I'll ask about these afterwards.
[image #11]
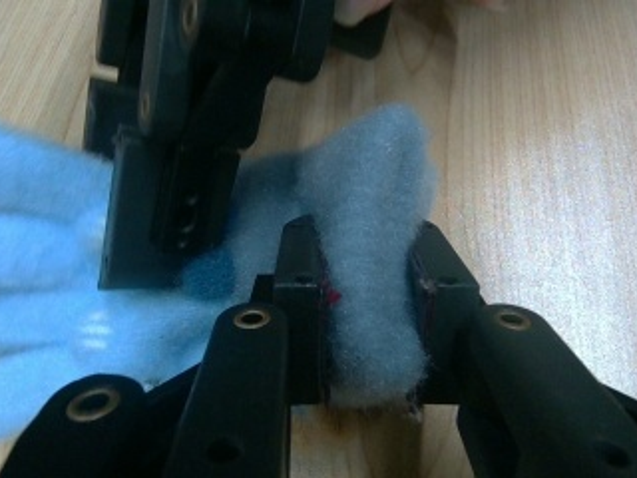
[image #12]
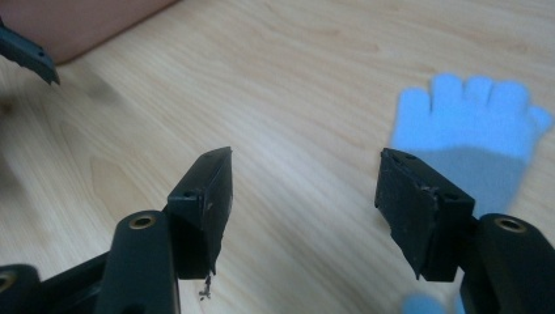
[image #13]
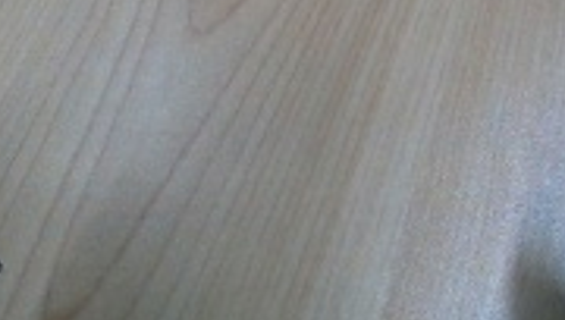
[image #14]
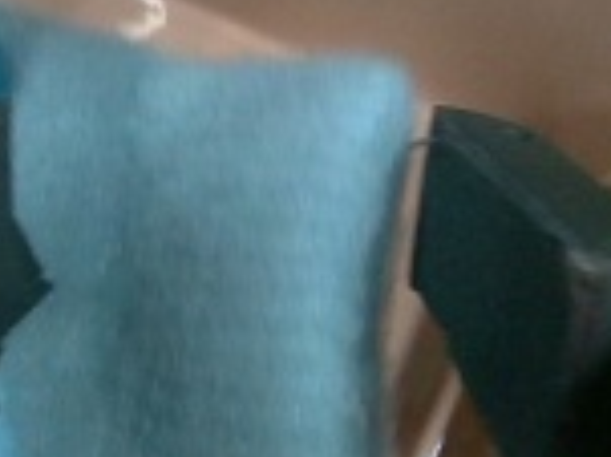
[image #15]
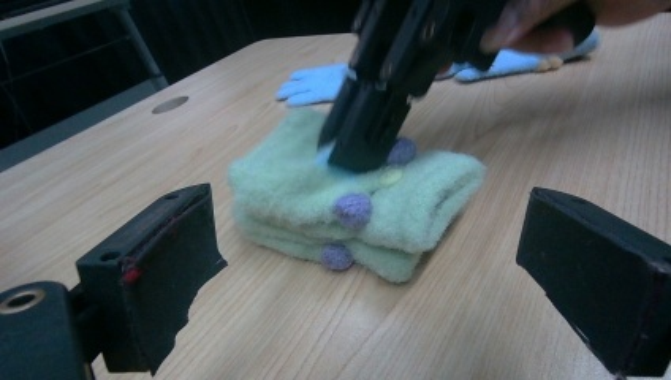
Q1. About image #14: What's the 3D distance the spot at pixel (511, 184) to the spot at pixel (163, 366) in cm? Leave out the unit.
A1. 4.3

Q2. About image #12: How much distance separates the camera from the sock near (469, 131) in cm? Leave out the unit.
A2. 17.1

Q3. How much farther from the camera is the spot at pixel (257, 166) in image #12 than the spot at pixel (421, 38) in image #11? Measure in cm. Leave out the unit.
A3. 4.4

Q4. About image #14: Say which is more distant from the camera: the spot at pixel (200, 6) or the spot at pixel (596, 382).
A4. spot at pixel (200, 6)

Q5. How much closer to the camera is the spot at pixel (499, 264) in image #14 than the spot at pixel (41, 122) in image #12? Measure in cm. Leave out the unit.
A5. 15.1

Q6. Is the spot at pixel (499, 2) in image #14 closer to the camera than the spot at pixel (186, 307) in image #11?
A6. No

